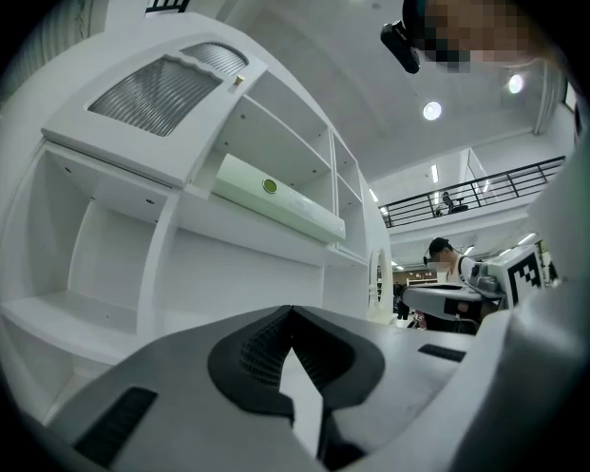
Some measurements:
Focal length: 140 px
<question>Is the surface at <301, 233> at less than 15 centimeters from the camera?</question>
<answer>No.</answer>
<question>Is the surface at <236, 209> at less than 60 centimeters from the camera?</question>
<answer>Yes.</answer>
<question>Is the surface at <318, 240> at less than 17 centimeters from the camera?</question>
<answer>No.</answer>
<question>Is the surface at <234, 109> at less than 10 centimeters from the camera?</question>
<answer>No.</answer>
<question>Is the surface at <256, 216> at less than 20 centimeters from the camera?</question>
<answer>No.</answer>
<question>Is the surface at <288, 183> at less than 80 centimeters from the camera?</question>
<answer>Yes.</answer>
